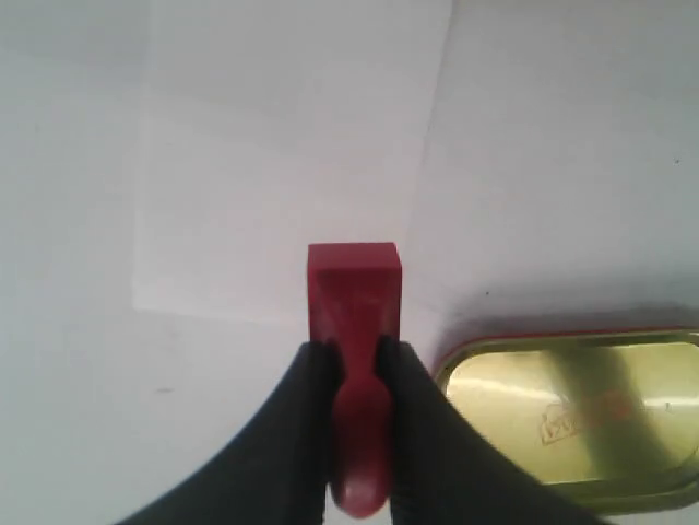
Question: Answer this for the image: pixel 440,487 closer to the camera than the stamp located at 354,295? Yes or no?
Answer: yes

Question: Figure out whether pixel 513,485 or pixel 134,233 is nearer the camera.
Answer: pixel 513,485

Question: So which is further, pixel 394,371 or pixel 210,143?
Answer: pixel 210,143

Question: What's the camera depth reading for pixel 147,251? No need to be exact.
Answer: 22 cm

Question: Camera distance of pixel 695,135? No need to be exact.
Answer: 21 cm

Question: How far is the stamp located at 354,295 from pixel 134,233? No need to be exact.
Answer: 13 cm

